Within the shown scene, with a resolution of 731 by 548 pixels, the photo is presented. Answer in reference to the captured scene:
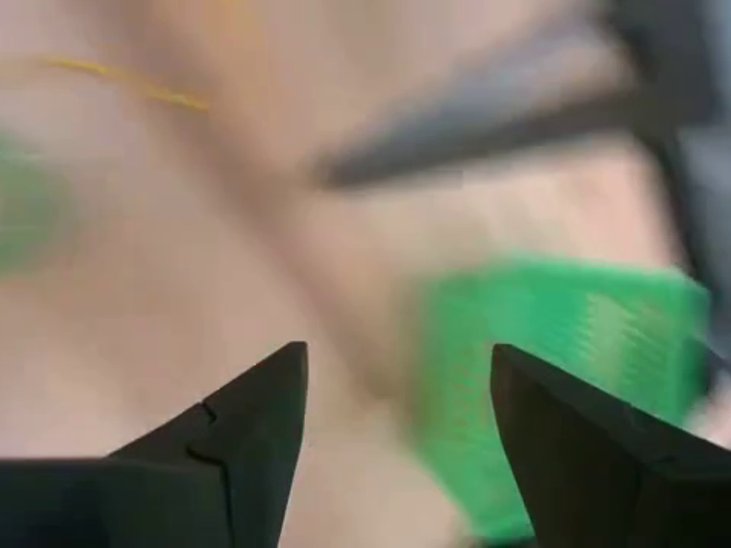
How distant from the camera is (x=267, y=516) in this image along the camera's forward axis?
3.03 inches

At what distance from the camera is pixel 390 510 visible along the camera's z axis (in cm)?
24.1

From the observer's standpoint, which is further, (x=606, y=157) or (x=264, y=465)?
(x=606, y=157)

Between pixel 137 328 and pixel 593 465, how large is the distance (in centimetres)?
15.7

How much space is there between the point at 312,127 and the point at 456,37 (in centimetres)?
9.4

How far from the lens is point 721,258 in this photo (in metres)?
0.365

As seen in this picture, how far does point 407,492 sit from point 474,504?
5.0 cm

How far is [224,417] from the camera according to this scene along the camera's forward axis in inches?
2.72

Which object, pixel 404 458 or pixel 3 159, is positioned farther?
pixel 404 458

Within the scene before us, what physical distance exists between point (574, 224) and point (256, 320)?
0.204 metres

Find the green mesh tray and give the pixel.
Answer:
[591, 332]

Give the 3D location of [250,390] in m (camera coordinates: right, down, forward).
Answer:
(-0.018, 0.019, 0.078)

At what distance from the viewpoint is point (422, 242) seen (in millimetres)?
241

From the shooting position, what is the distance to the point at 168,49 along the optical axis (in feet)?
0.579

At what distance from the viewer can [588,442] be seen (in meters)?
0.069

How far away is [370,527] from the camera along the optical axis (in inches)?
9.27

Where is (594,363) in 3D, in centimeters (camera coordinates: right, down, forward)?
(13.8, 5.4, 29.9)

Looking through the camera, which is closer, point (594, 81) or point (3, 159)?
point (3, 159)
